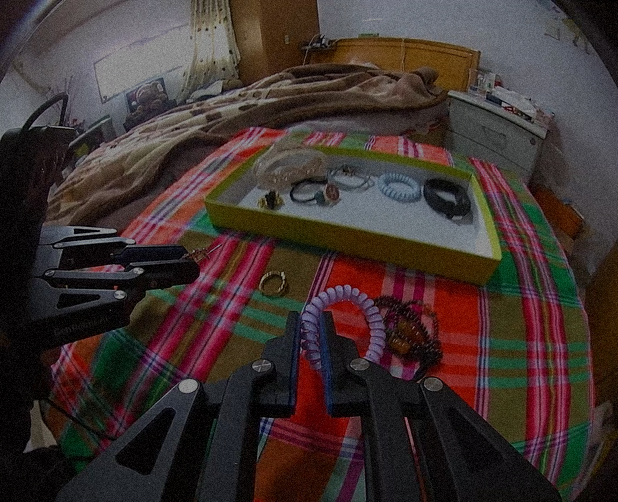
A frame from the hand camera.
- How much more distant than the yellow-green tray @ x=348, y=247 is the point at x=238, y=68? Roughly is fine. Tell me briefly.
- Roughly 164cm.
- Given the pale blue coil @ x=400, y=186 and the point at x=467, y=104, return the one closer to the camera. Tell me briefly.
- The pale blue coil @ x=400, y=186, it seems.
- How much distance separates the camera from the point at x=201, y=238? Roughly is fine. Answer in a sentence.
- The depth is 23cm.
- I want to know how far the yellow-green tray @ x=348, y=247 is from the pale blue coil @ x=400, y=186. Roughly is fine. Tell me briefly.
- 13cm
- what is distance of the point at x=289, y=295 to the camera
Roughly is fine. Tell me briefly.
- About 18cm from the camera.
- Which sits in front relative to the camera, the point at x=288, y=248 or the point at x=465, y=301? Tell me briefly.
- the point at x=465, y=301
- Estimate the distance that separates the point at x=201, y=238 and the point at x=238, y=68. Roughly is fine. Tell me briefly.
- Somewhere around 263cm.
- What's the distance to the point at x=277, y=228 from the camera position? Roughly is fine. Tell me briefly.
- Depth: 20cm.
